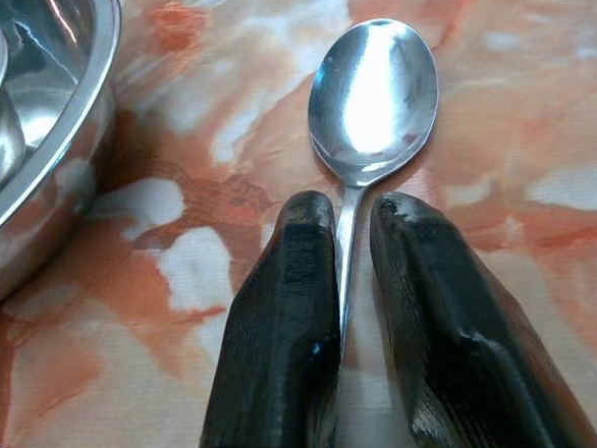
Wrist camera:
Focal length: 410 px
**From where this photo was taken, how far away is the steel spoon at pixel (372, 87)?**
The camera is 12.4 cm from the steel spoon at pixel (372, 87).

**From the camera, how far is the point at (293, 156)?**
Around 12.3 cm.

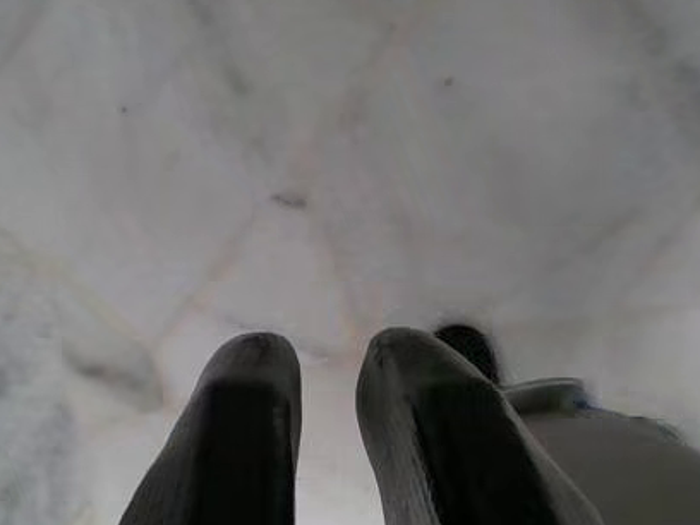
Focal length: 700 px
**From where this photo was taken, how far away is the point at (136, 24)?**
The camera is 71.6 cm from the point at (136, 24).

**From the camera, how far is the point at (299, 270)?**
Around 68.1 cm.

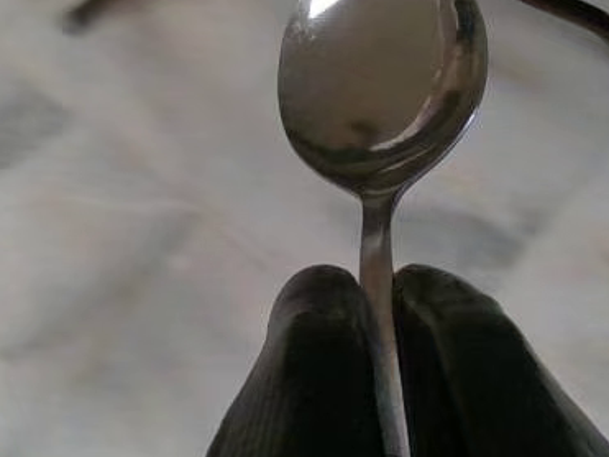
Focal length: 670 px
**From where this photo was taken, how far away is the point at (384, 311)?**
The camera is 8.9 cm from the point at (384, 311).

**From the camera, how far is the spoon at pixel (383, 58)?**
Around 11.6 cm.

